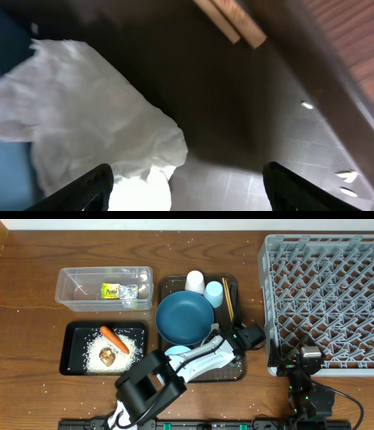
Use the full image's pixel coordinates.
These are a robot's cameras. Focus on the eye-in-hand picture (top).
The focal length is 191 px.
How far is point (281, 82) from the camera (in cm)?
9.5
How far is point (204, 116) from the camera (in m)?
0.107
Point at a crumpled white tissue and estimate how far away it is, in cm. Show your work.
Position in the image: (88, 118)
Opposite edges: (11, 69), (130, 176)
Apparent span = sqrt((130 - 11)**2 + (176 - 69)**2) = 160 px
True span ~ 6.5 cm
Depth = focal length * true span / apparent span = 191 * 6.5 / 160 = 7.8 cm
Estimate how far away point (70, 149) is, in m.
0.083
